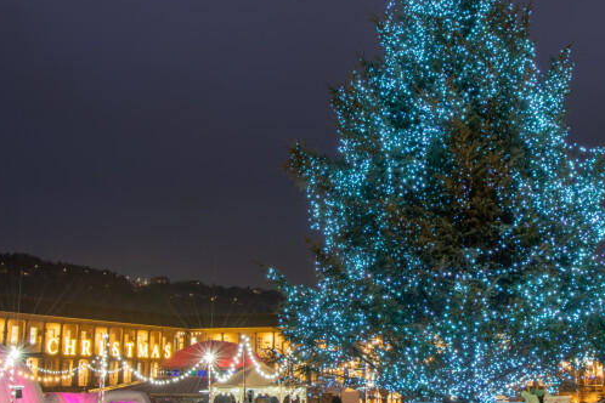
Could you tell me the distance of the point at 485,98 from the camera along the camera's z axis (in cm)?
1523

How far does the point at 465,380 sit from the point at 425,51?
20.8 feet

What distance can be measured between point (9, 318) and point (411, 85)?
59237mm

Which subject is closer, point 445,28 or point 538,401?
point 445,28

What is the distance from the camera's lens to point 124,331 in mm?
77915

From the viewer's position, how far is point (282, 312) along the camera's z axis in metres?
16.9

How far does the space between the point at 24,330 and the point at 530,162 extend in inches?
2411

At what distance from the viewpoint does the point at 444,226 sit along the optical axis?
14.2m

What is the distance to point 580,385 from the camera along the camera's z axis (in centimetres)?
4709

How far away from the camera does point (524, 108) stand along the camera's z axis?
49.9 ft

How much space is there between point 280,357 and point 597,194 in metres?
7.54

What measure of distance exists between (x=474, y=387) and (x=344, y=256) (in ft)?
12.2

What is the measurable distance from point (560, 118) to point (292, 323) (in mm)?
6901

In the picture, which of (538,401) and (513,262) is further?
(538,401)

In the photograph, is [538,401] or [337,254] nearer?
[337,254]

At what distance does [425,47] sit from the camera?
16.0 m

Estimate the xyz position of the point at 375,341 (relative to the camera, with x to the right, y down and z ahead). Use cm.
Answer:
(149, 283, 1641)

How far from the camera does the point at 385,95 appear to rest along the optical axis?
16.4 m

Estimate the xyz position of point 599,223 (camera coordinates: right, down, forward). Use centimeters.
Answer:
(579, 43, 1584)

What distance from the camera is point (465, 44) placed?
15529 mm

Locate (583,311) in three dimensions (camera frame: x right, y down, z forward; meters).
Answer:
(5.22, 2.04, 15.13)
